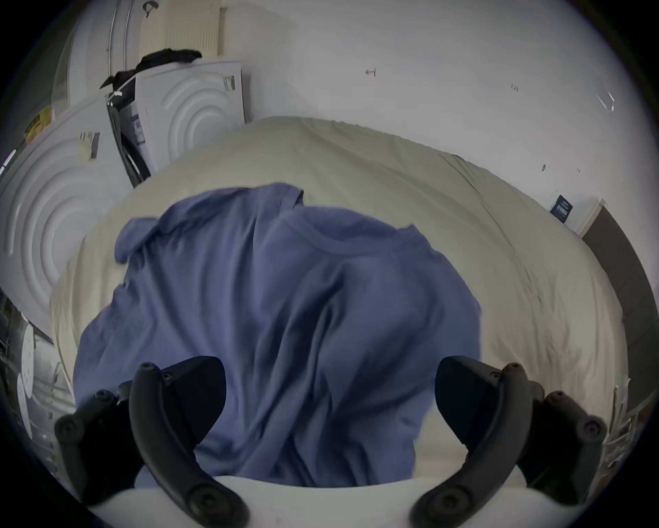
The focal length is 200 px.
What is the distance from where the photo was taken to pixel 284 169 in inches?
13.56

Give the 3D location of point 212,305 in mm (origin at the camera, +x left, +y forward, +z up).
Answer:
(113, 164, -40)

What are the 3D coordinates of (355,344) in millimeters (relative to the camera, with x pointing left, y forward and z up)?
(-21, 148, -65)

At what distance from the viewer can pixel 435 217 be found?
0.287 metres

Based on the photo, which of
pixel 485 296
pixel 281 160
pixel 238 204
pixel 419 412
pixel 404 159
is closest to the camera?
pixel 419 412

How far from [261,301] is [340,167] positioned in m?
0.314

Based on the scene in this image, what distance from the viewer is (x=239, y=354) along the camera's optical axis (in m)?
0.139

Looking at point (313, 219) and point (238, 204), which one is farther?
point (238, 204)

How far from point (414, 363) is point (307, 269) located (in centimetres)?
13.1

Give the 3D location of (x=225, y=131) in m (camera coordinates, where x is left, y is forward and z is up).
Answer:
(0.477, 0.685, 0.609)

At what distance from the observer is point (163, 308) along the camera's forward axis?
0.155m

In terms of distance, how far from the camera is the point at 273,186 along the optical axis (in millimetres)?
275

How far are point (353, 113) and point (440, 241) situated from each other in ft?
2.732

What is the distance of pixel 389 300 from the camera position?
0.173 meters

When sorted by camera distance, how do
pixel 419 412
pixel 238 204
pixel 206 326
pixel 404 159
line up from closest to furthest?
pixel 419 412
pixel 206 326
pixel 238 204
pixel 404 159

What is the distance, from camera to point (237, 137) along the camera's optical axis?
0.496 meters

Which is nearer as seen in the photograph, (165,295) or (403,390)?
(403,390)

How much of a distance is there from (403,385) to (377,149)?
0.551 metres

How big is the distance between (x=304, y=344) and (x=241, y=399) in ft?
0.227

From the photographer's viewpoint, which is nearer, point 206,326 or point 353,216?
point 206,326

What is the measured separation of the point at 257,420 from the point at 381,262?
183 millimetres

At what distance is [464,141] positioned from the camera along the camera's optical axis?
2.127 ft

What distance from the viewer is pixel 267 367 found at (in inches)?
5.32
